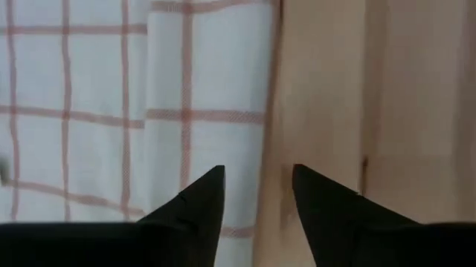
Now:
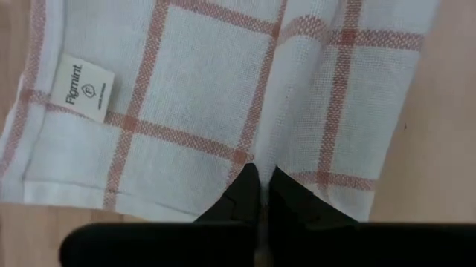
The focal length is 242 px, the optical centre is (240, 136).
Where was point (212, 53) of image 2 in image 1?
[67, 123]
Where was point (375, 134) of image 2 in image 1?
[159, 168]
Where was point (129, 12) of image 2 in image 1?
[27, 104]
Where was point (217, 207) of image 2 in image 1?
on the gripper
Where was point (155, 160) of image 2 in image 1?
[48, 190]
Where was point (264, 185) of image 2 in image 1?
on the gripper
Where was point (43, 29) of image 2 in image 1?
out of view
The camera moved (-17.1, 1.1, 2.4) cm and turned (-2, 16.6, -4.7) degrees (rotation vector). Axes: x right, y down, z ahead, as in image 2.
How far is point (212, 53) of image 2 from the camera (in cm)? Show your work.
Match in image 1: (67, 123)
Lens distortion: small
With the camera's turn undone = (67, 123) rotated by (2, -16.6, 4.7) degrees = (-70, 86)
Disparity in x = -70 - 212 = -282 px
Pixels from centre = -70 - 240 = -310 px
Depth = (focal length * move right - pixels from centre * move ahead) / disparity = (242 * (-17.1) - (-310) * 2.4) / (-282) = (-4138.2 - (-744)) / (-282) = -3394.2 / (-282) = 12.0 cm
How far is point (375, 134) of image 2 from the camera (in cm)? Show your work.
Match in image 1: (159, 168)
Lens distortion: small
With the camera's turn undone = (159, 168) rotated by (2, -16.6, 4.7) degrees = (68, 153)
Disparity in x = 68 - 375 = -307 px
Pixels from centre = 68 - 240 = -172 px
Depth = (focal length * move right - pixels from centre * move ahead) / disparity = (242 * (-17.1) - (-172) * 2.4) / (-307) = (-4138.2 - (-412.8)) / (-307) = -3725.4 / (-307) = 12.1 cm
